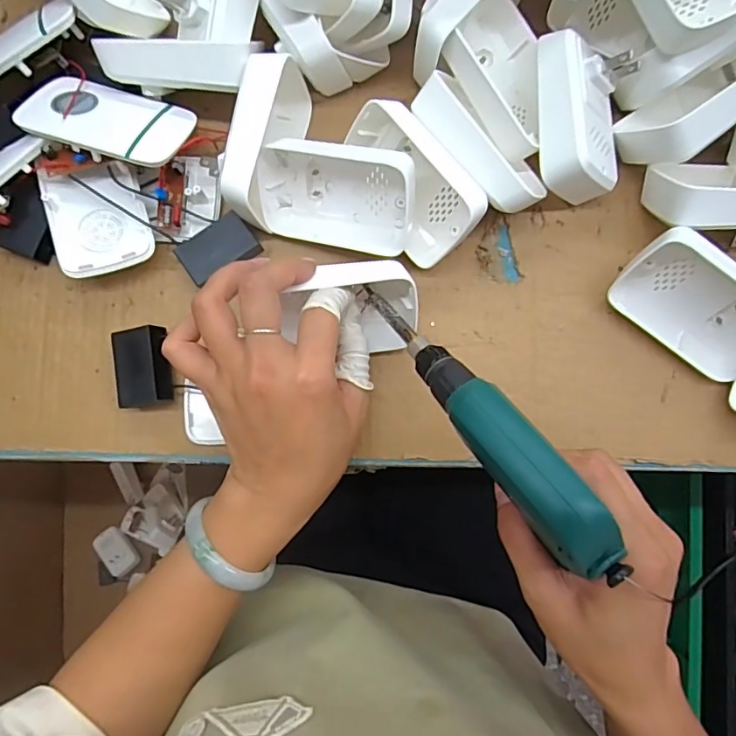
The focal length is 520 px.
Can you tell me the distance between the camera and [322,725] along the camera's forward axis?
0.728ft

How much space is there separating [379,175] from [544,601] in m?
0.252

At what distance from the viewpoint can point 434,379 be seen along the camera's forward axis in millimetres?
263

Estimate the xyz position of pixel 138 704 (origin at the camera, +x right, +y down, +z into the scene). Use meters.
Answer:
(-0.126, 0.185, 0.288)

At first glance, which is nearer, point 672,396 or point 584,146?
point 584,146

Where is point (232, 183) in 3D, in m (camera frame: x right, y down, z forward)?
(-0.076, -0.104, 0.295)

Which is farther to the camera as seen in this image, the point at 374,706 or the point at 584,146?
the point at 584,146

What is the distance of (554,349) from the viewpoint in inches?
13.38

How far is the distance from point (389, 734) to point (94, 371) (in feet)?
0.885

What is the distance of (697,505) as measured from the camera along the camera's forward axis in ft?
2.404

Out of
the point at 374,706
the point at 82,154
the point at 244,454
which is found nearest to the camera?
the point at 374,706

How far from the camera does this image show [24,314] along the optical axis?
0.345 metres

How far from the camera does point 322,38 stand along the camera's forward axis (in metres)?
0.303

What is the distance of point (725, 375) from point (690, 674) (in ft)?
2.076

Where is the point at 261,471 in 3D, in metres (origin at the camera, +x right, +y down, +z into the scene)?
(-0.056, 0.055, 0.277)

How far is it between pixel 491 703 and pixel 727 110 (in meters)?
0.348

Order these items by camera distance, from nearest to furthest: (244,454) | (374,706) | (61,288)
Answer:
(374,706) → (244,454) → (61,288)

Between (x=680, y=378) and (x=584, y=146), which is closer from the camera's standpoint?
(x=584, y=146)

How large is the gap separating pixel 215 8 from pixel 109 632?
363 millimetres

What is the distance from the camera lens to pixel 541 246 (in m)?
0.348

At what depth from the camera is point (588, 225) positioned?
0.348 m

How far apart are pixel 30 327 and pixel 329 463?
0.742 feet

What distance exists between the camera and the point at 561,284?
345 mm
